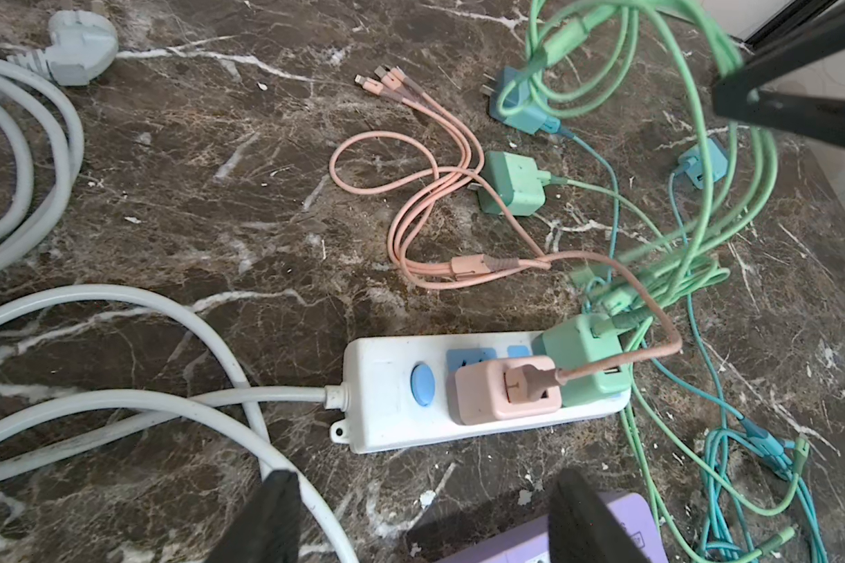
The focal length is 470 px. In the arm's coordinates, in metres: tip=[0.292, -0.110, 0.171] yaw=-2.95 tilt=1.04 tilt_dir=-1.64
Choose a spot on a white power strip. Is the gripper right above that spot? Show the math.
White power strip: at (389, 420)
Going straight down, the gripper lands at: (282, 512)
Offset right in the picture ≈ 0.042 m
Offset up in the picture ≈ 0.037 m
Picture right, in the arm's axes = (cos(yaw), sin(yaw)) = (cos(-2.95), sin(-2.95)) = (-0.982, -0.190)
Picture up, in the arm's axes = (-sin(yaw), cos(yaw)) = (0.190, -0.982)
Move = offset right * picture right + offset up * picture up = 0.042 * (-0.982, -0.190) + 0.037 * (0.190, -0.982) = (-0.034, -0.044) m
Goal = tip + move = (0.292, -0.110) + (-0.034, -0.044) = (0.258, -0.154) m
Distance to move = sqrt((-0.034)^2 + (-0.044)^2) = 0.056 m
Lined up (within 0.02 m)? 0.056 >= 0.02, so no
